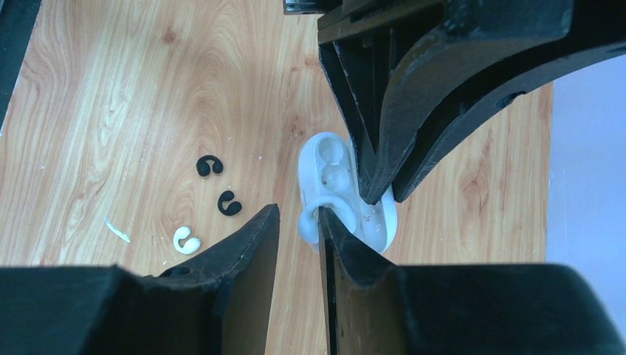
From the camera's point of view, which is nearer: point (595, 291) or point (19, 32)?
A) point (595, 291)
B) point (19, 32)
B
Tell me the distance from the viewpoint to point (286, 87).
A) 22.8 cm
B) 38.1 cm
B
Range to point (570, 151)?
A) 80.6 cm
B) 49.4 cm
B
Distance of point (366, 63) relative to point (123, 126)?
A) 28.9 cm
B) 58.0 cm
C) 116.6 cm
A
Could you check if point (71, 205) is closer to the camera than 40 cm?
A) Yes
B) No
A
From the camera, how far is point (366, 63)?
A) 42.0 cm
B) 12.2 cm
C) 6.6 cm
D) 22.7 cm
B
